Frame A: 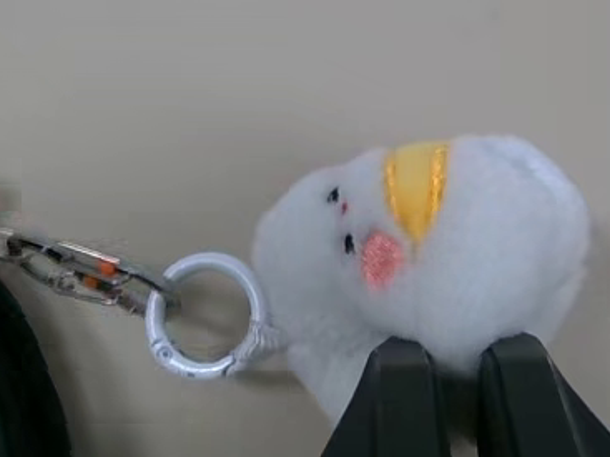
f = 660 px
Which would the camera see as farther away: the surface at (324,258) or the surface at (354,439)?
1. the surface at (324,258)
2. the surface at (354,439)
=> 1
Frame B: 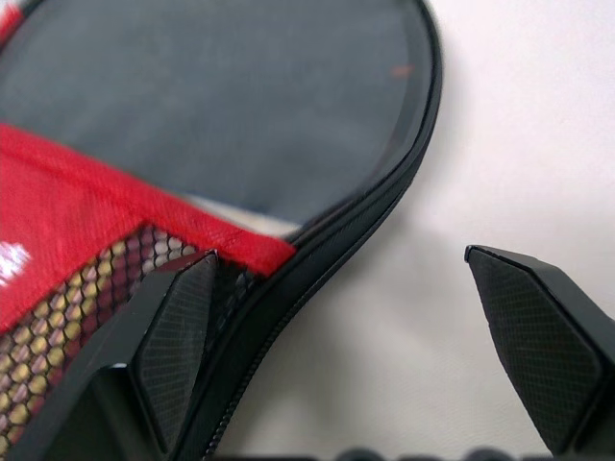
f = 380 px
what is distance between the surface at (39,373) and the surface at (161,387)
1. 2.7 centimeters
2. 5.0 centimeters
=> 2
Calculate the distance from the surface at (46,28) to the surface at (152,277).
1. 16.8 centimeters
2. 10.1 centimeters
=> 1
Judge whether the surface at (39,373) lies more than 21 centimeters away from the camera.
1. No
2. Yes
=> 1
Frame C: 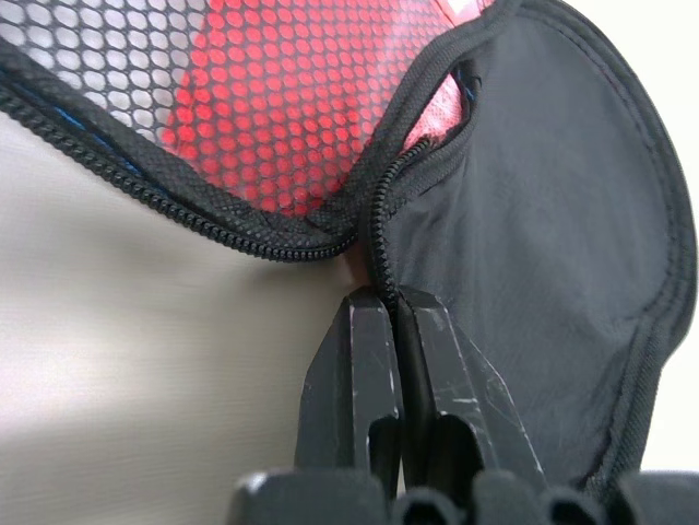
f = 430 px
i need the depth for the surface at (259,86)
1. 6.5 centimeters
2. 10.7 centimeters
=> 2
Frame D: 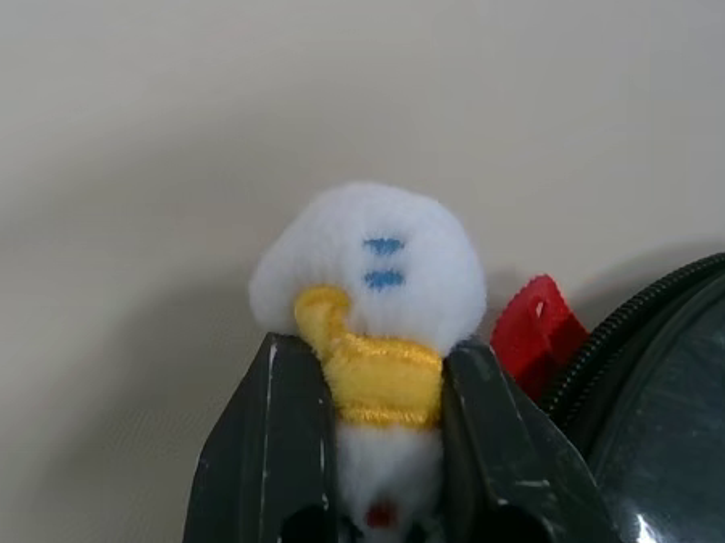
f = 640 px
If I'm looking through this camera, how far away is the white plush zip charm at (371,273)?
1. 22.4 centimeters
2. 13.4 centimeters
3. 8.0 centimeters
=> 3
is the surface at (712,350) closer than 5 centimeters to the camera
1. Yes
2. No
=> 2
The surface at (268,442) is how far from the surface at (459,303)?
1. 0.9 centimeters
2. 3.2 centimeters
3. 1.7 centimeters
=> 2
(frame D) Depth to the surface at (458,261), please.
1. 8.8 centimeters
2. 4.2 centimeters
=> 1
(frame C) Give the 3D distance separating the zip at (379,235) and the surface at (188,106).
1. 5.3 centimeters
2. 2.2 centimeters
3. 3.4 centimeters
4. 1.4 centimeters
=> 1
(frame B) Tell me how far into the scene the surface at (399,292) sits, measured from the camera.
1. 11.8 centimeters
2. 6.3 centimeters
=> 1
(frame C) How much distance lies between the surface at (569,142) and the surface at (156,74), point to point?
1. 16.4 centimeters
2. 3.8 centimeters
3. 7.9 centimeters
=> 1
